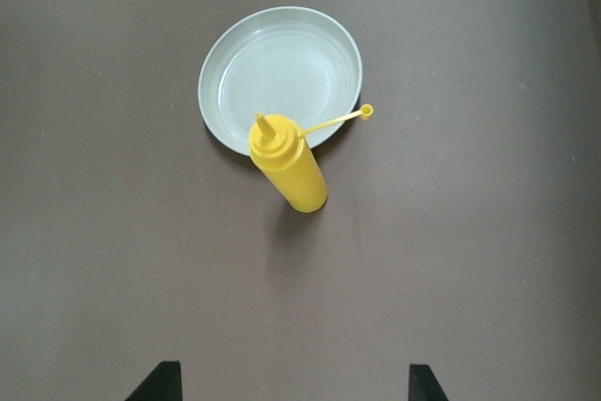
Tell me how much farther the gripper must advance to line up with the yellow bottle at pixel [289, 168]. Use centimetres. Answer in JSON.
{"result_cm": 16.0}
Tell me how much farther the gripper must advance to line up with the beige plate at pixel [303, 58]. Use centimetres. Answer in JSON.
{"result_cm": 34.4}
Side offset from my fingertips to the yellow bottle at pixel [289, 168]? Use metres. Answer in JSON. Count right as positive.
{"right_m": -0.015}
